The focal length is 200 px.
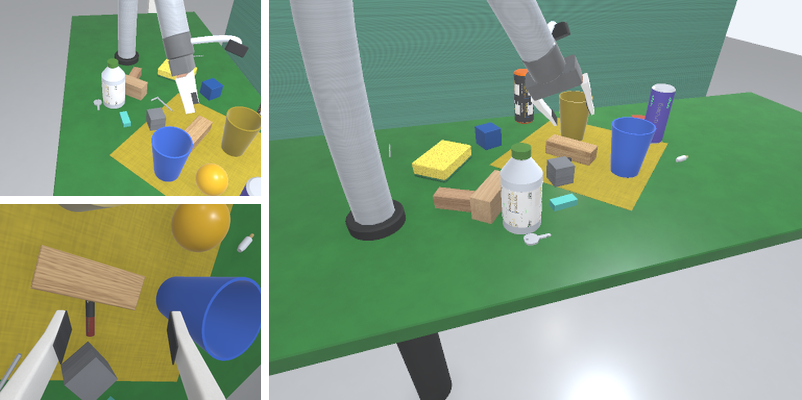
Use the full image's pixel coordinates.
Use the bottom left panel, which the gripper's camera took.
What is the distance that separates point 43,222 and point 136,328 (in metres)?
0.169

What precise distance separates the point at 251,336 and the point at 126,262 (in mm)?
164

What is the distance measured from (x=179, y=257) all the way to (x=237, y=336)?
123mm

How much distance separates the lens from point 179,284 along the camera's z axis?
0.241 m

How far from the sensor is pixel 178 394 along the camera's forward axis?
1.129ft

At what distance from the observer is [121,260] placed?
9.74 inches

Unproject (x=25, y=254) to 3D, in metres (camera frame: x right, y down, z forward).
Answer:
(-0.106, -0.048, 0.206)

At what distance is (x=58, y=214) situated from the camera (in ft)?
0.684

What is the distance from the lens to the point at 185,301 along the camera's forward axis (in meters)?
0.214

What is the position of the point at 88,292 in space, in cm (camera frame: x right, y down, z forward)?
(-4.2, -0.9, 20.7)

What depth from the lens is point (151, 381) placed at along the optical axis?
31.4cm

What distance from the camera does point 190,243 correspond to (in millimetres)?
227

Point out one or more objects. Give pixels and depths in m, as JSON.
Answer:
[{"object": "block", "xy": [86, 279], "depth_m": 0.203}, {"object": "battery", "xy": [90, 318], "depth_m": 0.239}, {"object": "plug", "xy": [245, 243], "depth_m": 0.310}, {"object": "cup", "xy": [224, 314], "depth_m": 0.253}, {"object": "hex key", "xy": [1, 383], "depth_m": 0.223}, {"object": "ball", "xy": [200, 222], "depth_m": 0.210}]

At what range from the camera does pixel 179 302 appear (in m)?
0.222
